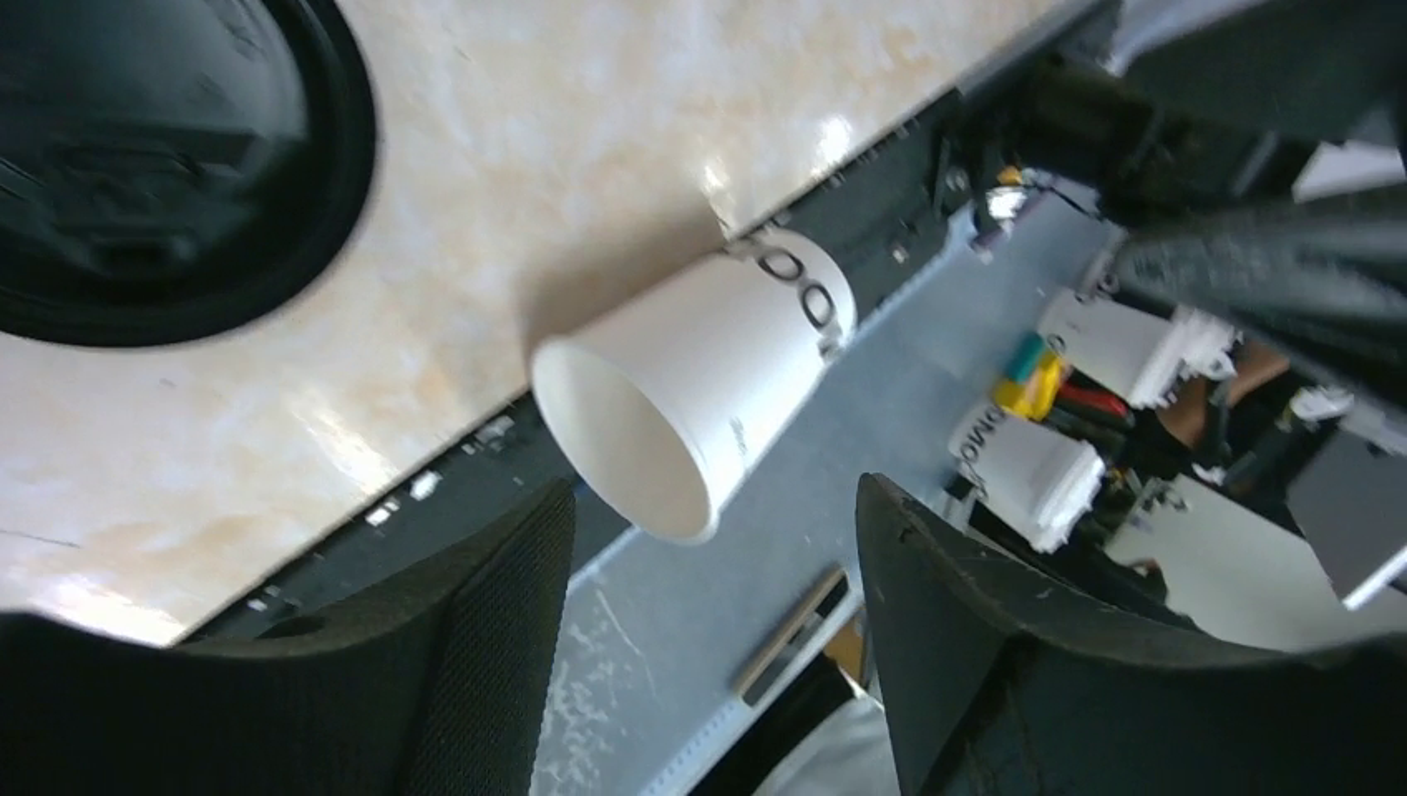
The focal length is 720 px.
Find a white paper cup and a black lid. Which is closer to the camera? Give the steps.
White paper cup: at (671, 388), depth ≈ 22.2 cm
Black lid: at (188, 115), depth ≈ 15.1 cm
Compare the depths: 15.1 < 22.2
Answer: black lid
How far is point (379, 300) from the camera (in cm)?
21.1
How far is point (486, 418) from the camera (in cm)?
26.6
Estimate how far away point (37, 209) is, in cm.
14.2
